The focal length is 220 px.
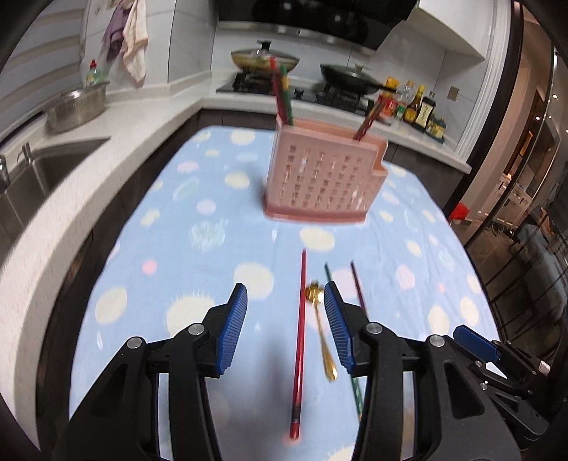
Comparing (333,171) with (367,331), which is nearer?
(367,331)

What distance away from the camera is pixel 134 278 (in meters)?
0.215

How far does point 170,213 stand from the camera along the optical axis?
0.980ft

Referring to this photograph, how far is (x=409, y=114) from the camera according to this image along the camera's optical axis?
1009 millimetres

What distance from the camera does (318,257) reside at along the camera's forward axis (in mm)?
302

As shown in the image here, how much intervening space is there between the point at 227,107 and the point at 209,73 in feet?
1.892

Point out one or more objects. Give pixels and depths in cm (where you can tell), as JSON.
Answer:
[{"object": "pink perforated utensil holder", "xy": [325, 174], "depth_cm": 29.1}, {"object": "gold spoon", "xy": [321, 326], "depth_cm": 23.1}, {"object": "red chopstick", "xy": [300, 340], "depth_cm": 21.4}, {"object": "steel bowl", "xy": [76, 108]}, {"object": "sink", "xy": [43, 170]}, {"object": "doorway", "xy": [515, 177]}]

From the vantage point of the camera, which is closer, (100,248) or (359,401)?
(359,401)

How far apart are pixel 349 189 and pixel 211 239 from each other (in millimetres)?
213

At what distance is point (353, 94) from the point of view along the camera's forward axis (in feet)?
2.866

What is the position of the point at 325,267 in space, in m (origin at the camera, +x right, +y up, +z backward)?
(0.056, -0.051, -0.290)

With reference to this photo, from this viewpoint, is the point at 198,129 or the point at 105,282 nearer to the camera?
the point at 105,282

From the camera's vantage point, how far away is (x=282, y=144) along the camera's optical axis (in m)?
0.259

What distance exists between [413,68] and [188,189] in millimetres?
1525

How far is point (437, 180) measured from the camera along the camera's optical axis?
2.976 feet

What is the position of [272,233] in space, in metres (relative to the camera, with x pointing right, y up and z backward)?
(-0.017, -0.005, -0.316)

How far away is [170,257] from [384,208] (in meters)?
0.406

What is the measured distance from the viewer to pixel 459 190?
0.950 m
